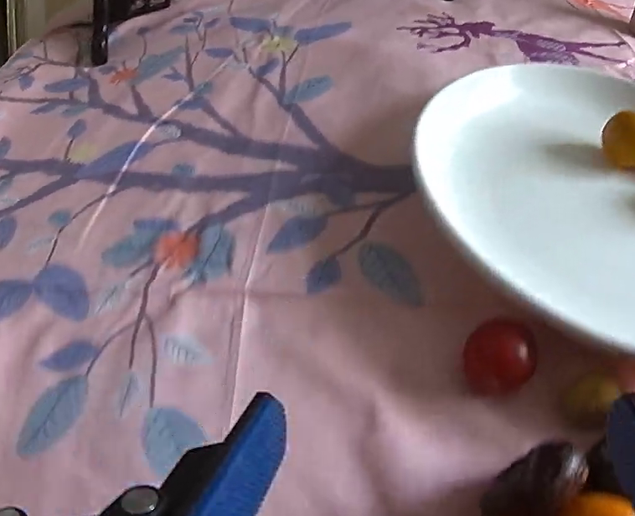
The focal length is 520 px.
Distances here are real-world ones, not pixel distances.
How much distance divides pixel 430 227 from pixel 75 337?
19.0 centimetres

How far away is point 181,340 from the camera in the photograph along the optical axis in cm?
22.5

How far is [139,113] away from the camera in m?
0.360

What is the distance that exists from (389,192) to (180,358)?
0.474ft

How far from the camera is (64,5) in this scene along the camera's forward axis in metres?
1.151

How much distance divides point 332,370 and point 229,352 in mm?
46

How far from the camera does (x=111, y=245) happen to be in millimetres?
269

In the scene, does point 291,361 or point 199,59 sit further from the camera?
point 199,59

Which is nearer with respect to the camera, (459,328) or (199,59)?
(459,328)

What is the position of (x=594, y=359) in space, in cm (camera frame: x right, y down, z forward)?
(12.2, 4.6, 20.2)

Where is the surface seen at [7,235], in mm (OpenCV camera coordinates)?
(-198, -14, 282)

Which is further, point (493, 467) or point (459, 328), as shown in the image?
point (459, 328)

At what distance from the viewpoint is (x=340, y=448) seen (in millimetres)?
189

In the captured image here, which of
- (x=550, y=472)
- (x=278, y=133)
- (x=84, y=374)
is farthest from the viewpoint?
(x=278, y=133)

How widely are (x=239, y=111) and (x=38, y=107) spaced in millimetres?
196

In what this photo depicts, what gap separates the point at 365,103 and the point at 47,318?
24.3cm

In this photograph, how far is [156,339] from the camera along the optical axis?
0.226 m

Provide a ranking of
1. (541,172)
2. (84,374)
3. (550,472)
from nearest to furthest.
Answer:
(550,472)
(84,374)
(541,172)

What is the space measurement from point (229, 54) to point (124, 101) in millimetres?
99

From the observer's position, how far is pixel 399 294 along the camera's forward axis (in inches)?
9.37

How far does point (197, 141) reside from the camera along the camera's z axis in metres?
0.330

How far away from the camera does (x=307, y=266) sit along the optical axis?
25.1 cm

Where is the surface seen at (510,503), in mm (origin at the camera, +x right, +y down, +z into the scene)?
(59, 81, 145)
